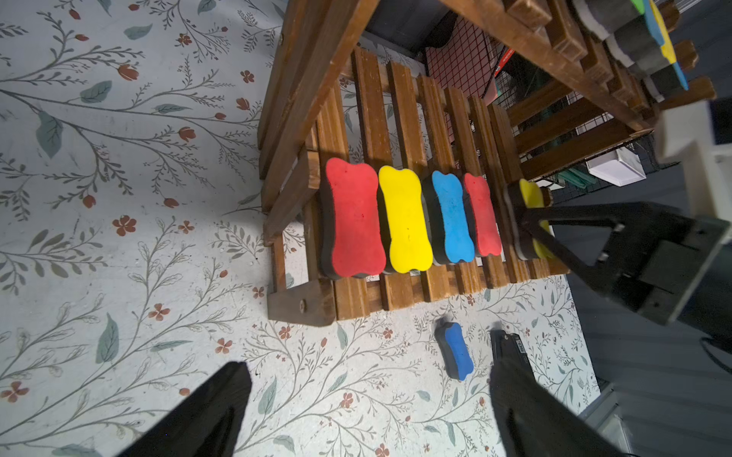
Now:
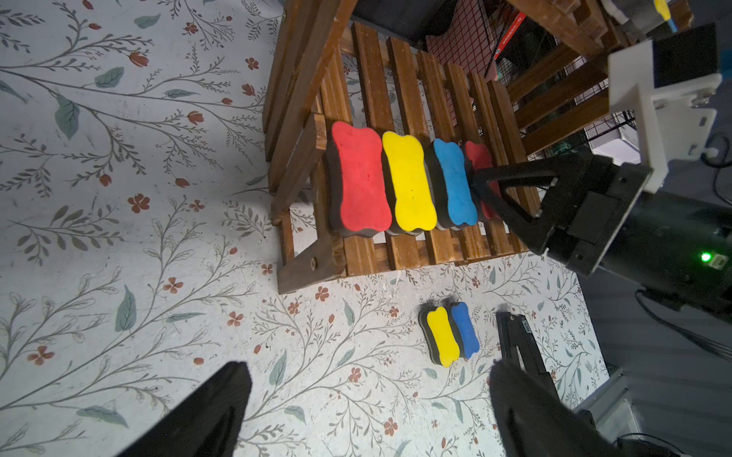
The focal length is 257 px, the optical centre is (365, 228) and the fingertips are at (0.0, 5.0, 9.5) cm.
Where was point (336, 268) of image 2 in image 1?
[325, 320]
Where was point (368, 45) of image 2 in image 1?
[368, 70]
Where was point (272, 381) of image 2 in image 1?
[260, 409]
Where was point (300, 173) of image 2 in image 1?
[293, 205]
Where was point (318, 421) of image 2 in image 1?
[307, 450]
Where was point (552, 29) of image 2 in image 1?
[557, 74]
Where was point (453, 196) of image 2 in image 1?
[451, 232]
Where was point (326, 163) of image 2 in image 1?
[319, 201]
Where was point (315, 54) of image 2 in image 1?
[310, 91]
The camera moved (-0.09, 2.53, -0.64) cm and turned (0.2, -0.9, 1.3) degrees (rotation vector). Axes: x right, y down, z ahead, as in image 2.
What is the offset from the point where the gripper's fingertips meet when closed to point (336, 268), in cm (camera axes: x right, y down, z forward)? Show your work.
Match in image 1: (325, 320)
Lens distortion: small
With the camera's turn undone = (325, 320) rotated by (-0.2, 0.9, -1.3) degrees = (331, 322)
Parallax in y = 322 − 268 = 54 px
Pixels from centre = 322 − 228 = 94 px
Depth = (focal length × move down − pixels from centre × move ahead) / parallax = (257 × 2.53 − 94 × (-0.64)) / 54 = (650.21 − (-60.16)) / 54 = 710.37 / 54 = 13.2 cm
Right of the camera = (x − centre x) × depth / focal length = (336 − 365) × 13.2 / 257 = -1.5 cm
Down from the camera = (y − centre y) × depth / focal length = (268 − 228) × 13.2 / 257 = 2.1 cm
From the fingertips = (right, down, depth) − fingertips = (-1.5, 2.1, 13.2) − (0.0, 5.0, 9.5) = (-1.5, -2.9, 3.7) cm
Would closing now pinch that exact spot? no
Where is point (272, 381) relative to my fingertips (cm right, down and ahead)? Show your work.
Match in image 1: (260, 409)
Lens distortion: small
With the camera's turn undone = (260, 409) rotated by (-0.2, 0.9, -1.3) degrees = (269, 412)
Parallax in y = 412 − 381 = 31 px
Pixels from centre = 412 − 228 = 184 px
Depth = (focal length × move down − pixels from centre × move ahead) / parallax = (257 × 2.53 − 184 × (-0.64)) / 31 = (650.21 − (-117.76)) / 31 = 767.97 / 31 = 24.8 cm
Right of the camera ≈ -9.0 cm
Down from the camera ≈ 13.8 cm
From the fingertips = (right, down, depth) − fingertips = (-9.0, 13.8, 24.8) − (0.0, 5.0, 9.5) = (-9.0, 8.8, 15.3) cm
Would closing now pinch that exact spot? no
